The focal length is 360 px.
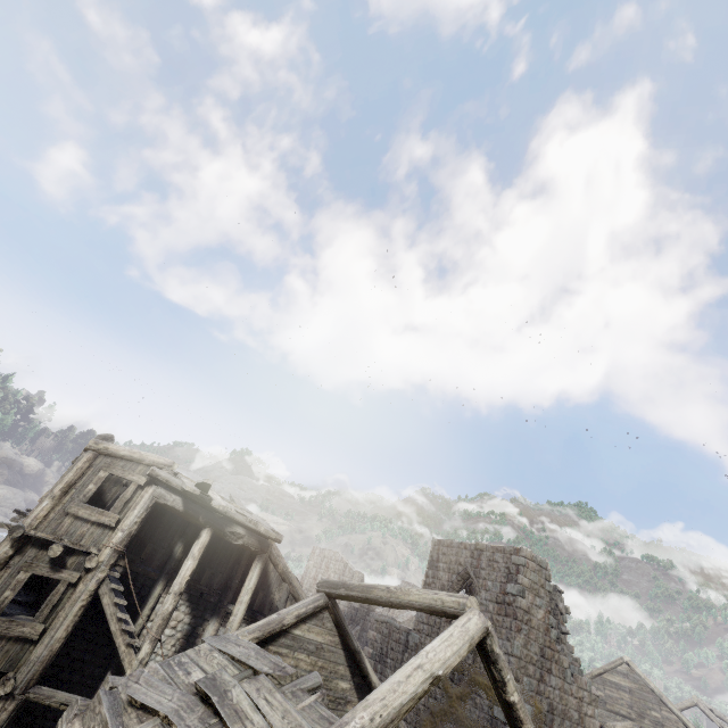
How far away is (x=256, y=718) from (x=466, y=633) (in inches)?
138

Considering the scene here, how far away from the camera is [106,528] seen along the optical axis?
10.8 metres

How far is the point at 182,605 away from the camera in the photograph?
13.0 metres

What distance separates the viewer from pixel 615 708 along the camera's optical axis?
72.1 feet

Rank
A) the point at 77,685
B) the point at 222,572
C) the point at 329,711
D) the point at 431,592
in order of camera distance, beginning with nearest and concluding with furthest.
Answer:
the point at 329,711 < the point at 431,592 < the point at 77,685 < the point at 222,572

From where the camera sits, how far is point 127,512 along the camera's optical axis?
11.2 meters

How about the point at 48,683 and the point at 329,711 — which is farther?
the point at 48,683

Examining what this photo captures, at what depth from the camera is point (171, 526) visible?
13.5 meters

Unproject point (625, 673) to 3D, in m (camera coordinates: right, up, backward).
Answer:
(16.14, -19.16, -22.50)

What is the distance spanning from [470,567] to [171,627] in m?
13.2

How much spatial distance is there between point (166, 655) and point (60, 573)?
515 centimetres

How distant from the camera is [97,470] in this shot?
36.2 ft

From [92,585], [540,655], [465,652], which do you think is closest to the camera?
[465,652]

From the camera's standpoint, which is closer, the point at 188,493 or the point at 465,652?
the point at 465,652

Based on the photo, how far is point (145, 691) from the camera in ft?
19.3

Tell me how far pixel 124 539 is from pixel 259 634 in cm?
542

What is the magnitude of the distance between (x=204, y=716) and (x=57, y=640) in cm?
707

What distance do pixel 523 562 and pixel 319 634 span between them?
10.7m

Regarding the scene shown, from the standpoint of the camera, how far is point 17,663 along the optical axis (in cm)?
902

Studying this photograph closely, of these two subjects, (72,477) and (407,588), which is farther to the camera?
(72,477)

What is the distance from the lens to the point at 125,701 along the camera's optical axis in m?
5.98

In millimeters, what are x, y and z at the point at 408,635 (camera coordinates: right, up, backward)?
(2496, -15069, -20219)

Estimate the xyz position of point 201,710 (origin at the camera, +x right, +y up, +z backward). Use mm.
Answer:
(-2439, -5211, -5477)
